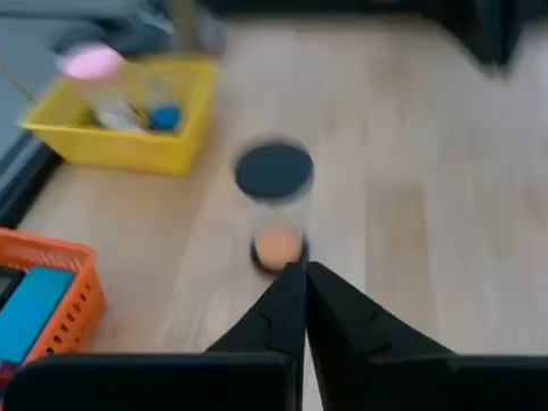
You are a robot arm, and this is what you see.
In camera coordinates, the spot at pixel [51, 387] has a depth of 1.4 inches.
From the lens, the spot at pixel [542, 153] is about 12.9 inches away.
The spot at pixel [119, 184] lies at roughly 13.4 inches from the camera.
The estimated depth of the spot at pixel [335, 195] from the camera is 12.4 inches.
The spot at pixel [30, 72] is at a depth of 78.3 inches.
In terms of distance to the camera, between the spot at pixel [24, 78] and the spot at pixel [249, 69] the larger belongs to the spot at pixel [24, 78].
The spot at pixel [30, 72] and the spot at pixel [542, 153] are 93.9 inches apart.
